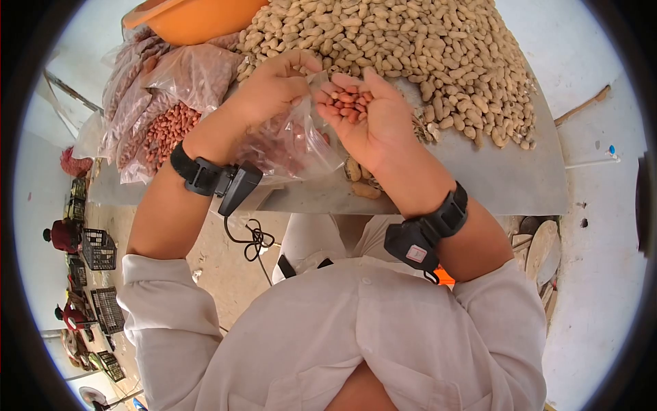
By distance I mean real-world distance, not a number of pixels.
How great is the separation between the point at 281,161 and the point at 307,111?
0.100 m

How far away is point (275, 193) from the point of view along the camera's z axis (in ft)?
0.990

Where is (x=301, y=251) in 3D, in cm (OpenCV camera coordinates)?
(-8.2, 12.0, 53.1)

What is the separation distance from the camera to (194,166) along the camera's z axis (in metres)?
0.174

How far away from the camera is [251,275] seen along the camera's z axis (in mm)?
1095

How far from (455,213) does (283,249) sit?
18.60 inches

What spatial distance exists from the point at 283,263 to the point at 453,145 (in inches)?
18.87

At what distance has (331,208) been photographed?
11.44 inches

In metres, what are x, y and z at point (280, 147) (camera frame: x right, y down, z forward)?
(-0.077, -0.085, 0.296)

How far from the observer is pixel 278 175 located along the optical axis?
0.284 metres

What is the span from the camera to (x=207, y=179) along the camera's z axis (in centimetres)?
18.7

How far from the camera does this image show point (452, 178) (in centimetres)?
19.6

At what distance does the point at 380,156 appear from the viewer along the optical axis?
192mm

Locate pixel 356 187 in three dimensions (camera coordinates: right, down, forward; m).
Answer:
(0.032, -0.023, 0.282)

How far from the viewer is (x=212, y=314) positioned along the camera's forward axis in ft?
0.674
